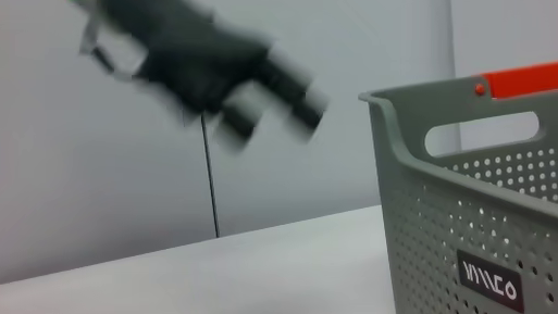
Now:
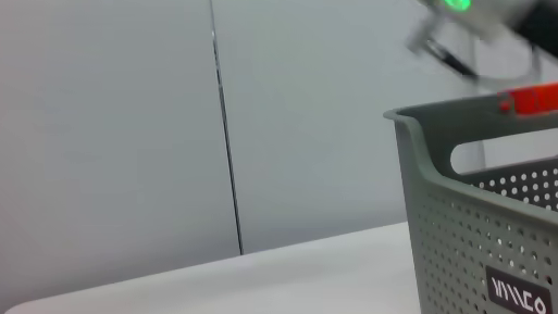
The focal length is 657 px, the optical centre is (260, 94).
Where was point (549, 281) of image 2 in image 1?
[520, 265]
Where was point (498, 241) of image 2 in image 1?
[470, 224]
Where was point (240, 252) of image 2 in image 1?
[216, 234]
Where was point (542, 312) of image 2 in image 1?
[512, 296]
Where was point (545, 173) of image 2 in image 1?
[519, 156]
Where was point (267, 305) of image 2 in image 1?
[240, 289]
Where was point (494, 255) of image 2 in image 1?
[465, 239]
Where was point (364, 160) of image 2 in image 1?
[341, 143]
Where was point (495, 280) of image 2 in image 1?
[466, 264]
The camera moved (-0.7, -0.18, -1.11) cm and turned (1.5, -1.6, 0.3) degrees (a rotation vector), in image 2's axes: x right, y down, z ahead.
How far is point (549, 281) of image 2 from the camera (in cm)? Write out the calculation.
Same point in image 1: (520, 265)
Lens distortion: small
Without the rotation = (520, 265) rotated by (-1.5, 1.6, -0.3) degrees = (544, 284)
Disparity in x = 544 - 549 = -5 px, too small to triangulate
Estimated depth ≈ 34.9 cm
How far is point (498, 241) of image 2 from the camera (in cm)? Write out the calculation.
Same point in image 1: (470, 224)
Lens distortion: small
Without the rotation = (470, 224) rotated by (-1.5, 1.6, -0.3) degrees = (492, 242)
Disparity in x = 492 - 498 = -6 px, too small to triangulate
Estimated depth ≈ 39.0 cm
